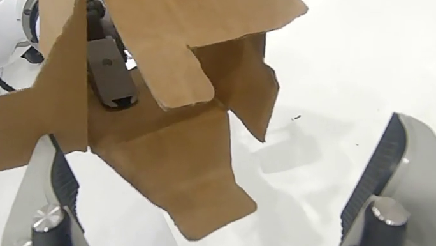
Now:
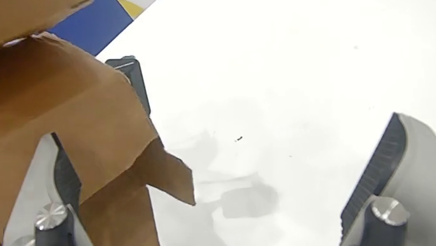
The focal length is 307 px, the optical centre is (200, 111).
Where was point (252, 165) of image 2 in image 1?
[310, 146]
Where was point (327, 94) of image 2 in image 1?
[410, 73]
